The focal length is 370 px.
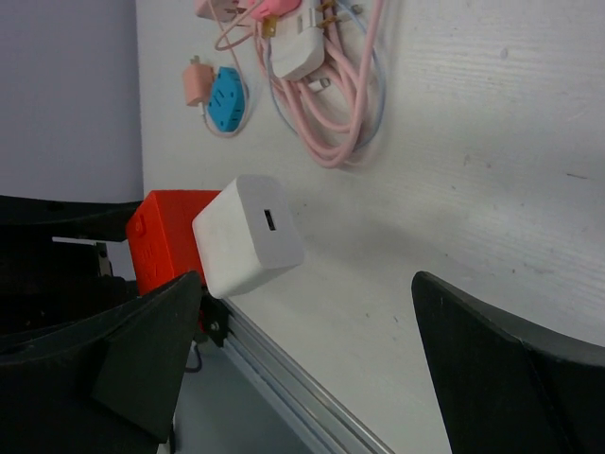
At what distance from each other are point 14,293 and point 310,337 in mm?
267

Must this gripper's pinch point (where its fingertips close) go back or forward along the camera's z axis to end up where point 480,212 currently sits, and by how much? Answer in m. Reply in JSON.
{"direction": "forward", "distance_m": 0.094}

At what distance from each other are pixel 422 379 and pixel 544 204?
6.58 inches

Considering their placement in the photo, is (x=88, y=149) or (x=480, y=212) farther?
(x=88, y=149)

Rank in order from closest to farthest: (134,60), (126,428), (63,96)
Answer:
(126,428), (63,96), (134,60)

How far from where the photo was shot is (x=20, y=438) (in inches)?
2.40

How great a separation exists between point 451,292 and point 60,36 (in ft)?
2.455

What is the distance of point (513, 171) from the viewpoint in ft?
0.733

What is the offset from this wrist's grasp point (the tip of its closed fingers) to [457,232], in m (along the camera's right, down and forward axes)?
(0.103, -0.018, 0.108)

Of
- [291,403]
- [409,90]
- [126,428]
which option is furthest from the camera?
[291,403]

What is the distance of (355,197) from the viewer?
0.323 meters

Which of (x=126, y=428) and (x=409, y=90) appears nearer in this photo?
(x=126, y=428)

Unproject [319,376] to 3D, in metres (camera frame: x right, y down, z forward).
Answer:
(0.010, 0.157, 0.405)

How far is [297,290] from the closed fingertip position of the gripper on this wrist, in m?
0.264

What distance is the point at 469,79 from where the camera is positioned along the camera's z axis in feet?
0.769

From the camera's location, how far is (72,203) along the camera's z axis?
244 mm

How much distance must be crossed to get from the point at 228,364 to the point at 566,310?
0.468m

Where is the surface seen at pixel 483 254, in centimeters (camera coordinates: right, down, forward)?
(11.5, 1.5, 24.6)

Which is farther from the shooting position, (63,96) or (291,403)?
(63,96)

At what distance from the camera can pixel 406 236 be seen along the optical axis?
28.9cm

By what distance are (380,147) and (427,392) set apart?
200 millimetres

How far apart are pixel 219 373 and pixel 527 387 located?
0.585 meters

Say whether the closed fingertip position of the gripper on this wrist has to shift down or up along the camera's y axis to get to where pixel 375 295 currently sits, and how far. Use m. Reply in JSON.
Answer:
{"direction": "down", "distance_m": 0.037}

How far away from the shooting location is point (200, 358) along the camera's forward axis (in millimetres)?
633

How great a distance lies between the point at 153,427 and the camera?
0.104m

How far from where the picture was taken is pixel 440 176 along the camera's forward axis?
0.260 metres

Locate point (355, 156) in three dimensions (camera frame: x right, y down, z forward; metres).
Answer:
(0.039, -0.065, 0.315)
